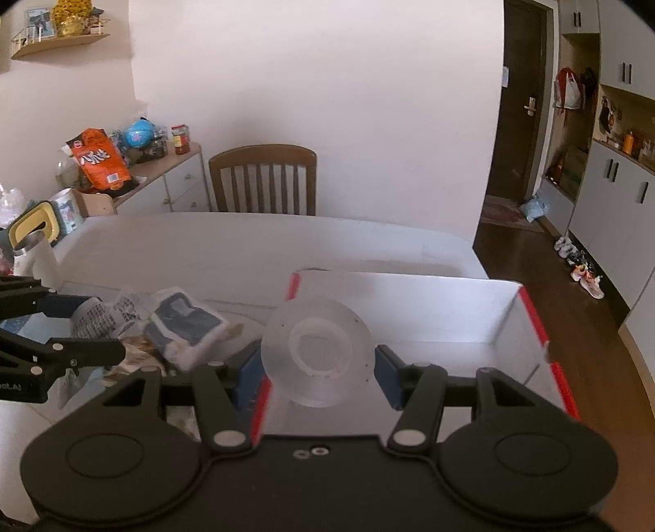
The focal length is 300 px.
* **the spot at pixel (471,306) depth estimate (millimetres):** 338
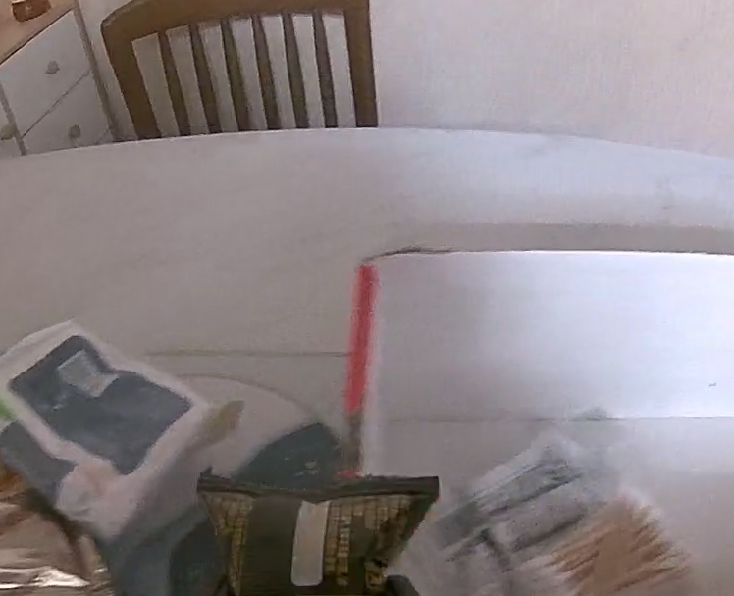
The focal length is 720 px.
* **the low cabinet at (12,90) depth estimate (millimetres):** 952
